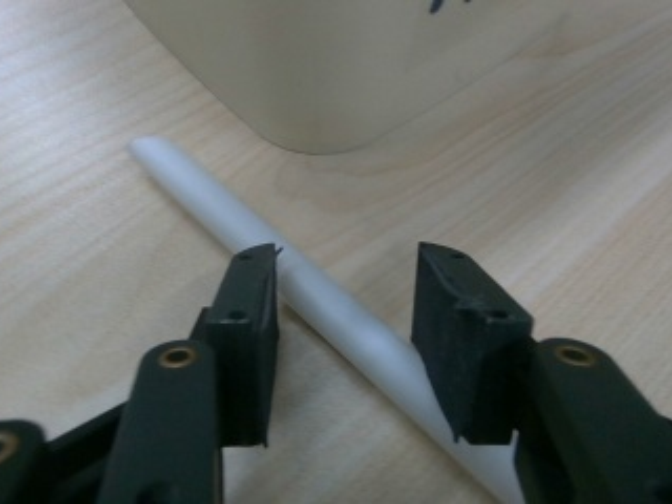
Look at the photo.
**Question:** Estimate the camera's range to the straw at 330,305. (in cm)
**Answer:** 10.9 centimeters

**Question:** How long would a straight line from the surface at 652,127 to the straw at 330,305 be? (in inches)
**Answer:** 4.9 inches

